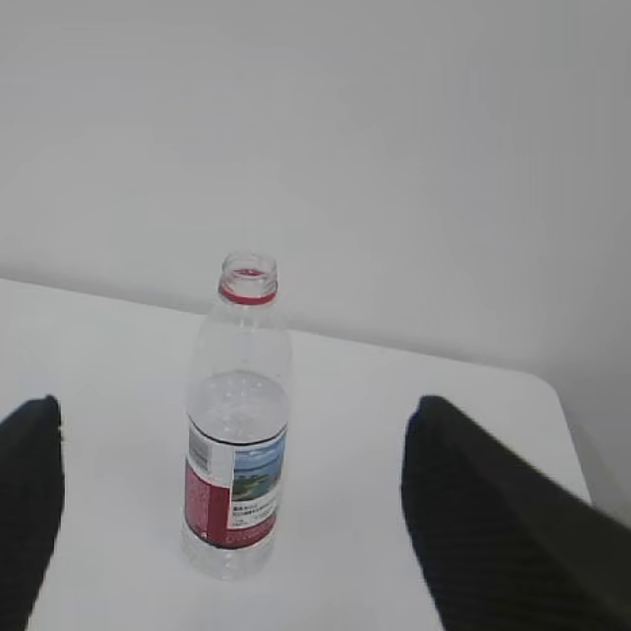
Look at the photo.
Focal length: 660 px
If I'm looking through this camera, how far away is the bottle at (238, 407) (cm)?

36.9 cm

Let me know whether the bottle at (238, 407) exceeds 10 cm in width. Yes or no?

no

